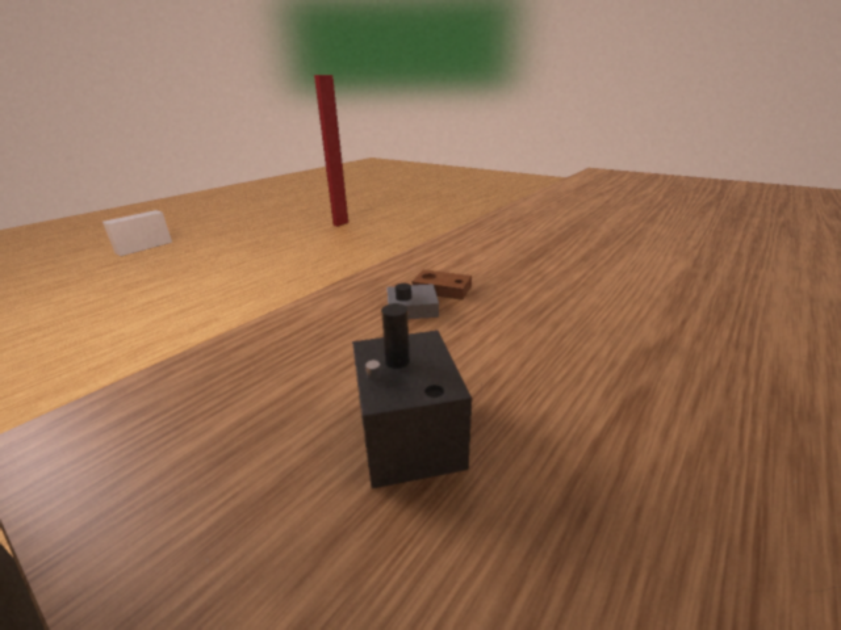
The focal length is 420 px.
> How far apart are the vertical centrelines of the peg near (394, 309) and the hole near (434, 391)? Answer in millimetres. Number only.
46
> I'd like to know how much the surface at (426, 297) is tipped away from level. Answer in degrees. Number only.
1
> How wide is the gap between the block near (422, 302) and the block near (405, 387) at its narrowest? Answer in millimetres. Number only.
150
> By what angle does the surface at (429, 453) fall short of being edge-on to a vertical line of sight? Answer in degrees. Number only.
0
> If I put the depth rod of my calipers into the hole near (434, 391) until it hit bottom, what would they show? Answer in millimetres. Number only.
5
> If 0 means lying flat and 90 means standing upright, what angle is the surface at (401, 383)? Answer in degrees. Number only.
0
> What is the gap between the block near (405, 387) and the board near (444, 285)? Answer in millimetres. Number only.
202
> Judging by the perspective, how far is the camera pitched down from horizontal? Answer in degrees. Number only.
29
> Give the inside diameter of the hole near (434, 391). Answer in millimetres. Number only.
14
